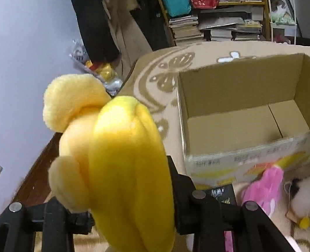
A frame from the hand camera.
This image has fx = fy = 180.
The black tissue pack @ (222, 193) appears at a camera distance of 0.222 metres.
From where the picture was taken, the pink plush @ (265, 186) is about 0.177 metres away.
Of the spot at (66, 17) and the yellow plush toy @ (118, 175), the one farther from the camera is the spot at (66, 17).
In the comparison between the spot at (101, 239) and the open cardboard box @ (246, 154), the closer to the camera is the open cardboard box @ (246, 154).
